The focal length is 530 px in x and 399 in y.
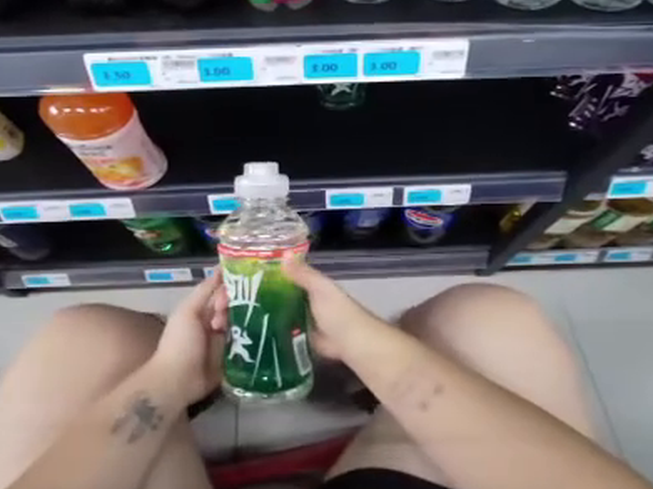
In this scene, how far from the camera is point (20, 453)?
0.44m

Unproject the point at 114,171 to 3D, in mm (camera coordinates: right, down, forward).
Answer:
(-229, -103, 558)

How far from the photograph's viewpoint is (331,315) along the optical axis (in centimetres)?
42.1

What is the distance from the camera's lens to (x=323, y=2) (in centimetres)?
37.5

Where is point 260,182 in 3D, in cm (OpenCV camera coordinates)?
(-4.9, -6.1, 39.0)

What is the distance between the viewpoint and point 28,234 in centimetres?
87.9

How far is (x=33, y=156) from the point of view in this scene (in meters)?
0.71

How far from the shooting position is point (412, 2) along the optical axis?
37.0 centimetres

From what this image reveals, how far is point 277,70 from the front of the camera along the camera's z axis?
35.9 cm

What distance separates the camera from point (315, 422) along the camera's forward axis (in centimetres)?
100.4

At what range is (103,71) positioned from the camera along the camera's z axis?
13.75 inches

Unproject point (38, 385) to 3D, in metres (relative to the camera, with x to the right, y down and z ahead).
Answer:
(-0.219, 0.136, 0.443)
